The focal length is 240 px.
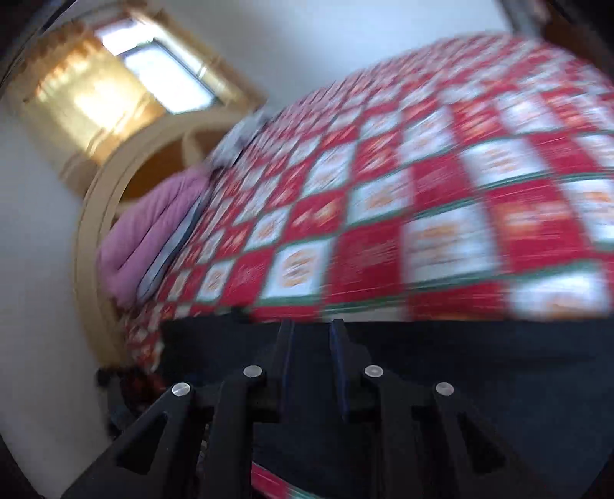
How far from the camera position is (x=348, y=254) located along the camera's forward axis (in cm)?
24.7

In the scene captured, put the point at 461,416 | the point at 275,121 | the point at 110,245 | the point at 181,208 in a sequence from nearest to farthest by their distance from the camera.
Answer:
1. the point at 461,416
2. the point at 110,245
3. the point at 181,208
4. the point at 275,121

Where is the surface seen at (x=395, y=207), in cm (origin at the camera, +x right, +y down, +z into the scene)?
(9.7, -6.3, 24.5)

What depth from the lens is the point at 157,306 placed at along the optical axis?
0.538 metres

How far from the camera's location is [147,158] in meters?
0.907

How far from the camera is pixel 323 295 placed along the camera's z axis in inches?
9.20

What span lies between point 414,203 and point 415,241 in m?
0.054

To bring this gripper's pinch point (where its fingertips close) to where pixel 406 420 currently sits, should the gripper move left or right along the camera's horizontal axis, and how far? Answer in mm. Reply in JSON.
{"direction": "right", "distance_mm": 25}

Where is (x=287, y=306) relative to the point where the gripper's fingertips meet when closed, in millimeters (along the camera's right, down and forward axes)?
(-24, 9, 125)

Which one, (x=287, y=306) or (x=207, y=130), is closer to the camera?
(x=287, y=306)

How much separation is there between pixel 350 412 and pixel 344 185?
12.40 inches

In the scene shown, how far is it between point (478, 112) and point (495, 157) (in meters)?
0.131

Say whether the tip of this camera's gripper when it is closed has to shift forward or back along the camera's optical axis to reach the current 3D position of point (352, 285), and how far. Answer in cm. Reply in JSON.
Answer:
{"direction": "forward", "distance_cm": 9.1}

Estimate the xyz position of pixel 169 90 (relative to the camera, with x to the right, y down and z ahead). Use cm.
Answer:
(-98.3, -123.8, 110.4)

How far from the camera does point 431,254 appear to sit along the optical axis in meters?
0.186

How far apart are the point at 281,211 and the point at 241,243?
0.309 feet

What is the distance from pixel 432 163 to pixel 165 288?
2.192ft

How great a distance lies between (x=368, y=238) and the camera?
24.3 centimetres

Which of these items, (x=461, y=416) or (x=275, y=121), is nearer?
(x=461, y=416)

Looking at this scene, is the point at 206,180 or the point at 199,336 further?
the point at 206,180

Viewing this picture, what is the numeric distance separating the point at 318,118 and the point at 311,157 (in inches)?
12.28

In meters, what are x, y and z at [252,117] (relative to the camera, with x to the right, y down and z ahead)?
(-0.314, -0.823, 1.109)

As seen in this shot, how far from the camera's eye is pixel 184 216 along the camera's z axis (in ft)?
2.380

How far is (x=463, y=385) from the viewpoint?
4.31 inches

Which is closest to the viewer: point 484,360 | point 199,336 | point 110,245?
point 484,360

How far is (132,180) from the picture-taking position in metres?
0.855

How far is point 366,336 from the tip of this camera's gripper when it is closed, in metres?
0.065
